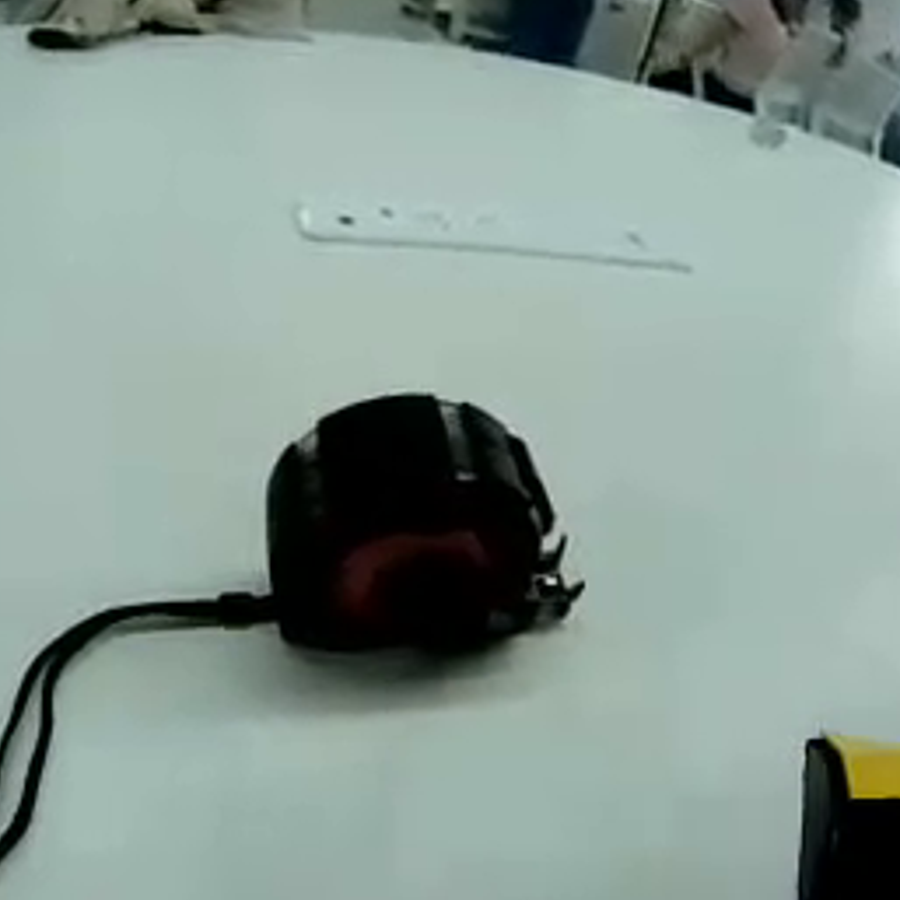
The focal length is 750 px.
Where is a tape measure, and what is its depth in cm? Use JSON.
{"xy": [418, 520], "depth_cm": 19.9}
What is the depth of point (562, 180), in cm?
63.2
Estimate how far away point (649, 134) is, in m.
0.839
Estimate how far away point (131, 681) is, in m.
0.216
